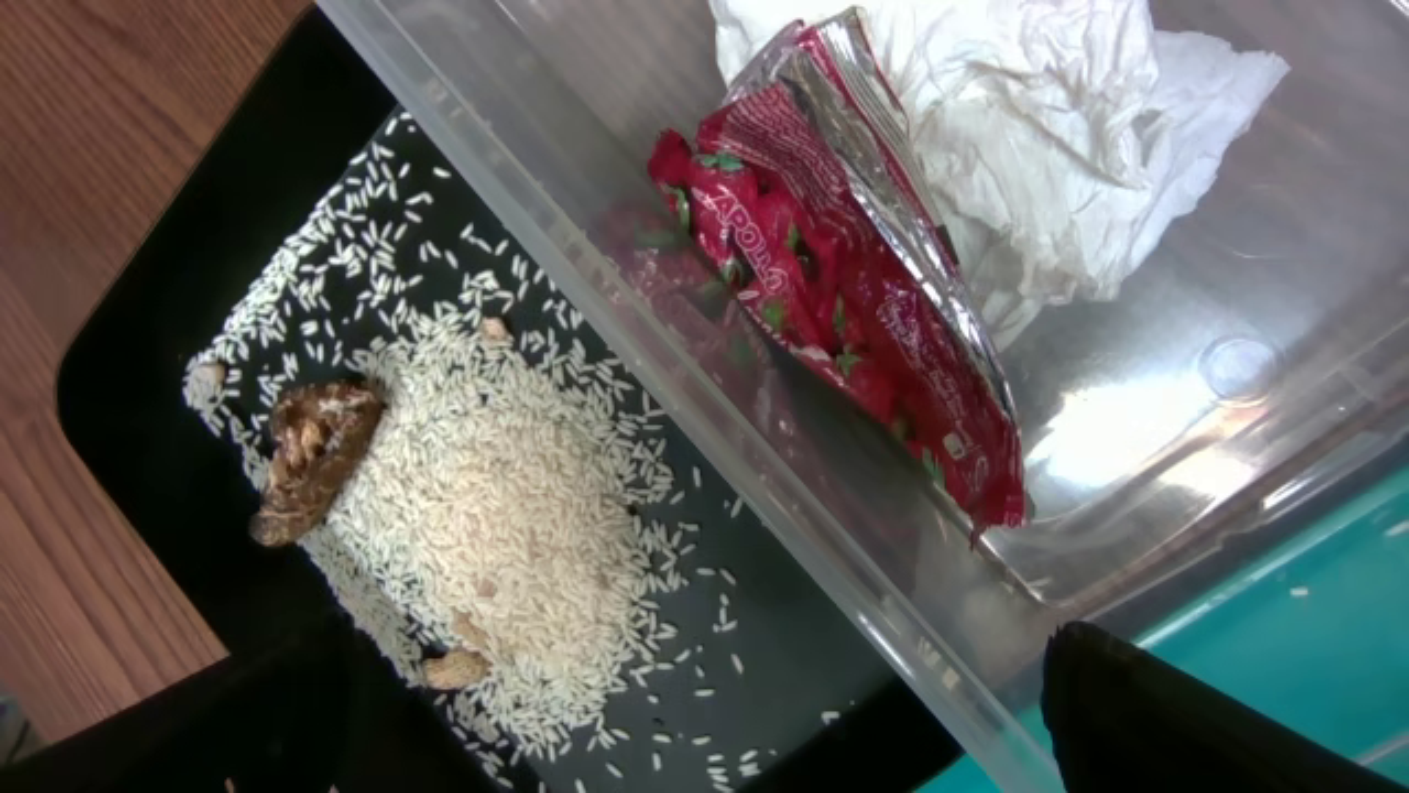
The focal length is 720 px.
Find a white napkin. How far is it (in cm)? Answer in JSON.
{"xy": [1079, 111], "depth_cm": 16.3}
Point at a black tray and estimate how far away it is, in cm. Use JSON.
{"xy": [315, 106], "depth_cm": 22.6}
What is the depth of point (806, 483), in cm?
12.9
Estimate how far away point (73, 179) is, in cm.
28.5
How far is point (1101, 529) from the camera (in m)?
0.20
